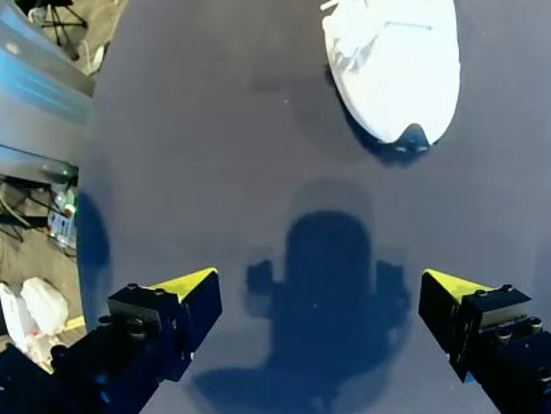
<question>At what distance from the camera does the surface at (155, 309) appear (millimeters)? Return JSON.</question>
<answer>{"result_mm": 72}</answer>
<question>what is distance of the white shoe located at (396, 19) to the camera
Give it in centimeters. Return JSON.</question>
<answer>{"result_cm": 13.9}</answer>
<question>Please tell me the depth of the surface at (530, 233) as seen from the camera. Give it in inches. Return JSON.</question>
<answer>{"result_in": 7.1}</answer>
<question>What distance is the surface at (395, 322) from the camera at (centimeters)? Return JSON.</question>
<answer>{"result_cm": 20.8}</answer>
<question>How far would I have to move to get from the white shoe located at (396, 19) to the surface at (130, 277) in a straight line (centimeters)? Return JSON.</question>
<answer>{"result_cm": 32.5}</answer>
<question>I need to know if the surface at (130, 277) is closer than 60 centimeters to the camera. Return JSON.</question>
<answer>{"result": true}</answer>
